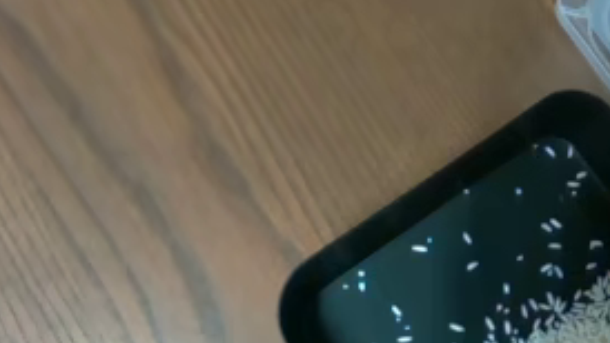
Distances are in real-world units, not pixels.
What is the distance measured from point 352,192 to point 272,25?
0.331ft

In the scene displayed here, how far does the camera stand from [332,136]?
37.2cm

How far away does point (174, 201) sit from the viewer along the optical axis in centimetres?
36.4

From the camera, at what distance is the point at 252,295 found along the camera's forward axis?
350 millimetres

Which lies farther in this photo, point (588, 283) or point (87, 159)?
point (87, 159)

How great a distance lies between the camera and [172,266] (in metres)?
0.355

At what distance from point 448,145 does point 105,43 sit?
0.184 m

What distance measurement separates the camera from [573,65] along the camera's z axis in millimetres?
381

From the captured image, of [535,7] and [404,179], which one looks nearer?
[404,179]

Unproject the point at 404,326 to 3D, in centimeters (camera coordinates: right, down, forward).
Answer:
(4.8, 7.3, 34.3)

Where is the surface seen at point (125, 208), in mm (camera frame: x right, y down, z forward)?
(-84, 17, 364)

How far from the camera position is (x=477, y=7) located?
0.392 m

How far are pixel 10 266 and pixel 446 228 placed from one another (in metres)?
0.204

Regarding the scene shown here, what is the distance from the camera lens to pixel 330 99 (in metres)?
0.378

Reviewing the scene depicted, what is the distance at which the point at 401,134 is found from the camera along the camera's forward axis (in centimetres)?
37.1

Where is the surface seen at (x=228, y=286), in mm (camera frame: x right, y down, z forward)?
(-34, 53, 352)

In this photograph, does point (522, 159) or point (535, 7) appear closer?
point (522, 159)

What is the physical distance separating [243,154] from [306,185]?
0.035 m

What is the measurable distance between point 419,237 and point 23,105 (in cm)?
20.6

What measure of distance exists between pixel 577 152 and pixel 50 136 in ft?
0.872

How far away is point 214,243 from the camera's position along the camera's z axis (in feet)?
1.174
